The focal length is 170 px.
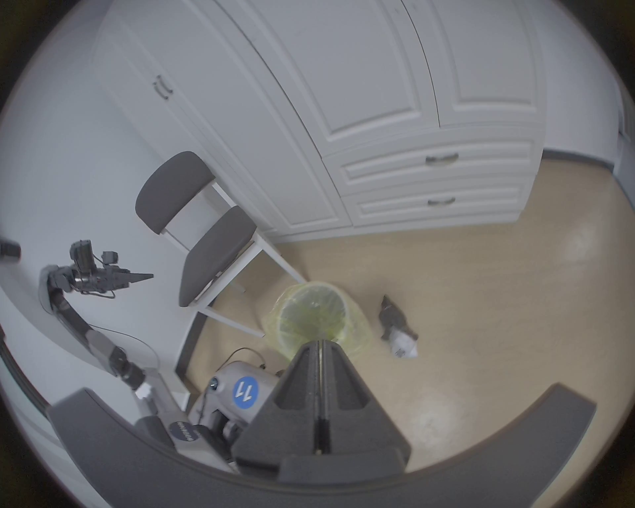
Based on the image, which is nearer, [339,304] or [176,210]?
[339,304]

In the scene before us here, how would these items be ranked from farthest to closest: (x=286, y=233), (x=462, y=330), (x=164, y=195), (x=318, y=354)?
(x=286, y=233) → (x=164, y=195) → (x=462, y=330) → (x=318, y=354)

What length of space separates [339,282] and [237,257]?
44.7cm

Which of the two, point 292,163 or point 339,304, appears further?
point 292,163

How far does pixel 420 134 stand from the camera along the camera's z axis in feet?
1.31

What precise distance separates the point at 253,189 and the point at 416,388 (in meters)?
1.03

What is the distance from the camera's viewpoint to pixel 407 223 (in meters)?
0.72

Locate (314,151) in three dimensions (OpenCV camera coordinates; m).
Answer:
(-0.011, -0.361, 0.547)

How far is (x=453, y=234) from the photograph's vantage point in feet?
2.07

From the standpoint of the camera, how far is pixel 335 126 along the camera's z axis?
45.8cm

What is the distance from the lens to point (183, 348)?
33.46 inches

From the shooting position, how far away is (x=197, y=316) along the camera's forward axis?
977mm

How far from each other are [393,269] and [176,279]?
127.0cm

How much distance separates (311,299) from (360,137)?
1.765 feet

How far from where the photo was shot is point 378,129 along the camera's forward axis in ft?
1.41

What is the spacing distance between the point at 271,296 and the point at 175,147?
0.93 metres

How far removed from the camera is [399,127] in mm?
403

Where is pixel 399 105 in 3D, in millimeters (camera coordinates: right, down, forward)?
(227, -410, 354)

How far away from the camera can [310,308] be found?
55.2 centimetres

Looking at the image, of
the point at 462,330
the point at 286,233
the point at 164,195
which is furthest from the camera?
the point at 286,233

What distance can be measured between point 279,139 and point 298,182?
195 mm

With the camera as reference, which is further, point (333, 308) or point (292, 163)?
point (292, 163)

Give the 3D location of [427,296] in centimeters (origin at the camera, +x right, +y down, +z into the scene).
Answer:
(40.5, 15.7, 55.8)
